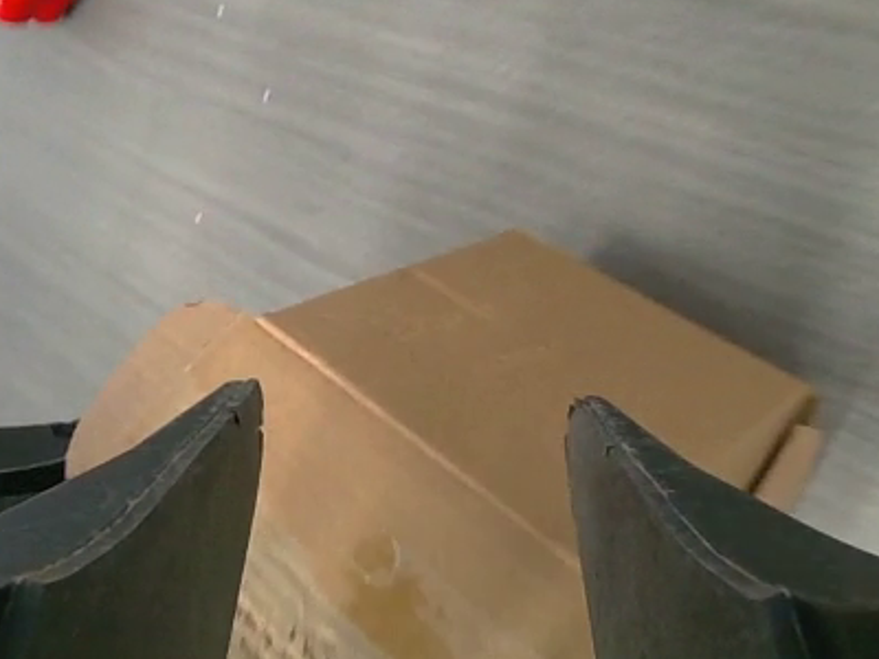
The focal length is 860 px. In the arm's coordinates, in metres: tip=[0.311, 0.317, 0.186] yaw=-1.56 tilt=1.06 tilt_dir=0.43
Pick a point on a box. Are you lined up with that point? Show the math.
Box: pixel (469, 436)
Spot straight below the gripper: (718, 375)
Error right in the image ≈ -0.009 m
Error up in the image ≈ -0.008 m
Image right, in the arm's axes = (cos(yaw), sin(yaw)) = (cos(-1.56), sin(-1.56)) = (0.011, -1.000)
Image up, in the arm's axes = (-sin(yaw), cos(yaw)) = (1.000, 0.011)
Move = error right * image right + error up * image up = -0.009 * (0.011, -1.000) + (-0.008) * (1.000, 0.011) = (-0.008, 0.009) m
Goal = tip + move = (0.311, 0.317) + (-0.008, 0.009) = (0.303, 0.326) m
Length of the move = sqrt((-0.008)^2 + 0.009^2) = 0.012 m
Lined up (within 0.02 m)? 0.012 < 0.02, so yes
